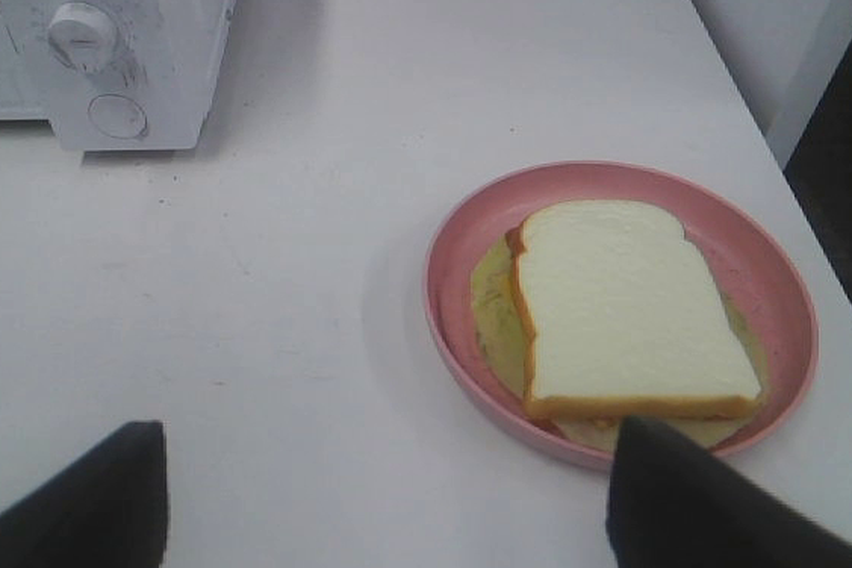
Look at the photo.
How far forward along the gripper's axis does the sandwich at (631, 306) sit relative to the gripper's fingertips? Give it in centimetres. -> That'd be 25.3 cm.
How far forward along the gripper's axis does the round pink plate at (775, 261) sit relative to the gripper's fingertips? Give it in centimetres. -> That'd be 30.5 cm.
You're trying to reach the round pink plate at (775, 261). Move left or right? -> Should be right.
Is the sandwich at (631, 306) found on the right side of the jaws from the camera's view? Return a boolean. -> True
